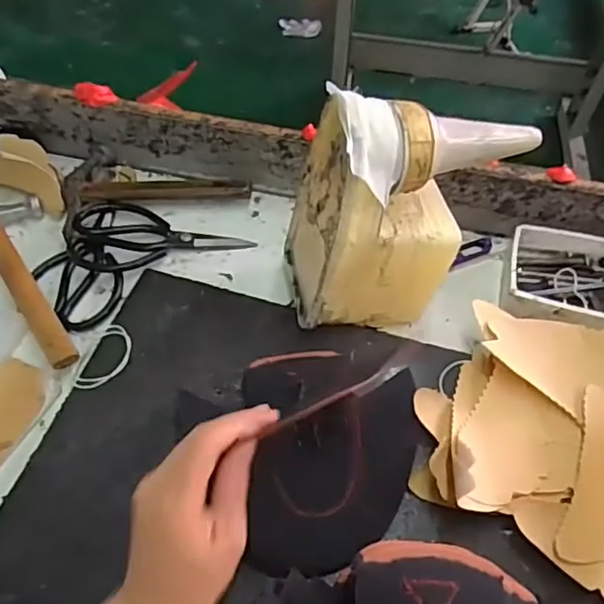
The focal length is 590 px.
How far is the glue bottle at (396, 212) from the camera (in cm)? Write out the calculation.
Opposite edges: (417, 102), (367, 326)
Real span across the view ≈ 20.4 cm
Span in pixels = √((417 − 367)² + (326 − 102)²) = 230 px
Depth = focal length × real span ÷ span in pixels = 590 × 20.4 ÷ 230 = 52.3 cm
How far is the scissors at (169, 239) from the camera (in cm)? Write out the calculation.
Opposite edges: (66, 244), (256, 244)
Real span across the view ≈ 20.5 cm
Span in pixels = 256 − 66 = 190 px
Depth = focal length × real span ÷ span in pixels = 590 × 20.5 ÷ 190 = 63.7 cm
